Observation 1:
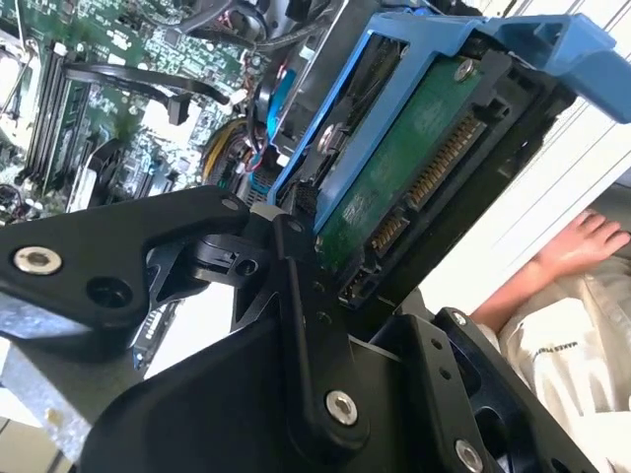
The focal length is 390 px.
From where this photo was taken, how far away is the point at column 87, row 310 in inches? 2.4 inches.
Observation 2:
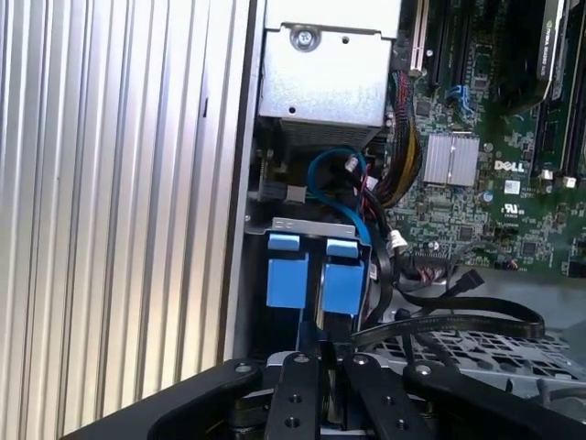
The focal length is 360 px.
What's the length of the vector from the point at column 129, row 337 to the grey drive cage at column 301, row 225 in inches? 10.3 inches.
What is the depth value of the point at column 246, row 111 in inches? 7.0 inches.
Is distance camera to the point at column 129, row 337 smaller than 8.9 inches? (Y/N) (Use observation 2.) N.
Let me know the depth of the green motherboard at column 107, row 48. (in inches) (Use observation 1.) 13.4 inches.
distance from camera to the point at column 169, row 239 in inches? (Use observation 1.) 3.4 inches.
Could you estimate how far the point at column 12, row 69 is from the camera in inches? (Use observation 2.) 13.8 inches.
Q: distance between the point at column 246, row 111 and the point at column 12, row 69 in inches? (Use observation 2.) 12.6 inches.
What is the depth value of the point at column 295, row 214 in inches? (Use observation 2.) 9.5 inches.
